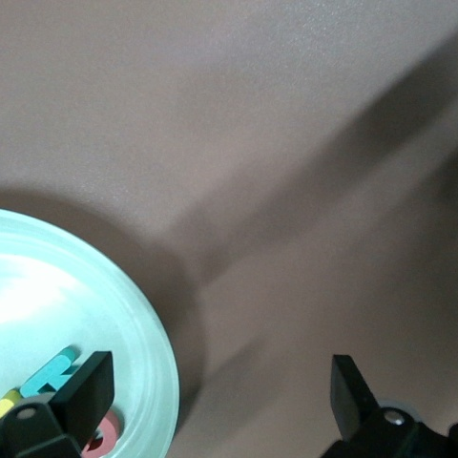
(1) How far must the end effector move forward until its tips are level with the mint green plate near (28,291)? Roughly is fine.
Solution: 4 cm
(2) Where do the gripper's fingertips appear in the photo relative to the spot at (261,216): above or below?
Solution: below
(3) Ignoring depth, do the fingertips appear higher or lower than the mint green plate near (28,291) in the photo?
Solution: lower
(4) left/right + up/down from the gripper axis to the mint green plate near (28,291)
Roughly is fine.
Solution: left: 11 cm / up: 3 cm
